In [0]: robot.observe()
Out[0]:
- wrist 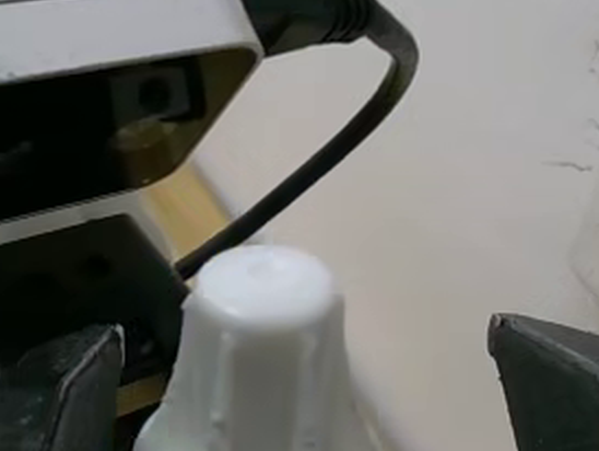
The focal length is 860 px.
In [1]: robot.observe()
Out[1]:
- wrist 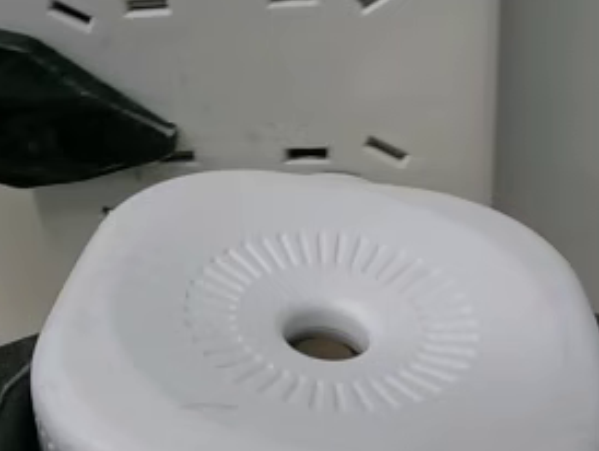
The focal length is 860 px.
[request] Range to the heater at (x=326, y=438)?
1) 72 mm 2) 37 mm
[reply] 1
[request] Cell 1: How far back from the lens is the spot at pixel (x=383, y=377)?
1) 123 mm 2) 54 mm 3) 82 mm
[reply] 3
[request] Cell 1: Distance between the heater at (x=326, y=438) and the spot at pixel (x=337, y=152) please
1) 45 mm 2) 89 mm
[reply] 2
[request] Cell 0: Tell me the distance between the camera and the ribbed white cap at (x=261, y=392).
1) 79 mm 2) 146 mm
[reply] 1
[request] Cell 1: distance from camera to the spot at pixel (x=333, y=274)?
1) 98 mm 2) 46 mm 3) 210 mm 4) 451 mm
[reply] 1
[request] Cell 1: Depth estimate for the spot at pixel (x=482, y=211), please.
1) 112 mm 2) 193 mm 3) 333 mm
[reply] 1
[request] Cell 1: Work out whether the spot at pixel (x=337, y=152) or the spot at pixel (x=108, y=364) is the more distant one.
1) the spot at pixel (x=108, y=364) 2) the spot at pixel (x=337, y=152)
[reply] 2
